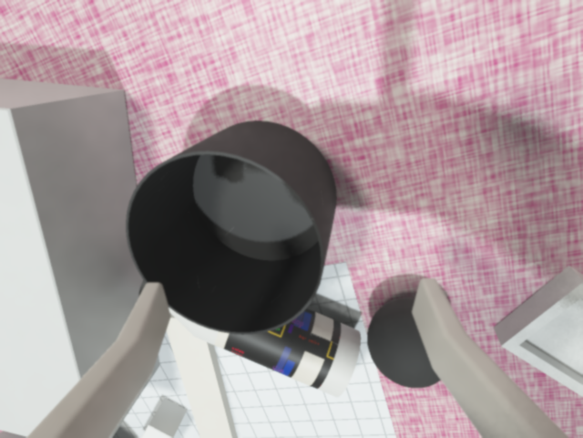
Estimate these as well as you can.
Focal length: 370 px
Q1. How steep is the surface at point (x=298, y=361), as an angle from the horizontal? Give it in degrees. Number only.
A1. 15

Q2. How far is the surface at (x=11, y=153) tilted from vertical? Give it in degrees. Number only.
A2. 90

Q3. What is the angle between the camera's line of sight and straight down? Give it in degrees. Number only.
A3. 27

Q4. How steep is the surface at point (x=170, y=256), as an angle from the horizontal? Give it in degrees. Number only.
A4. 90

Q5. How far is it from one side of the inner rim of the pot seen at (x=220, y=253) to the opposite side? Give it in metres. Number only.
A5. 0.099

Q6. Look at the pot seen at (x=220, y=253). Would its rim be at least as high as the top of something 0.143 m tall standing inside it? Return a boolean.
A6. false

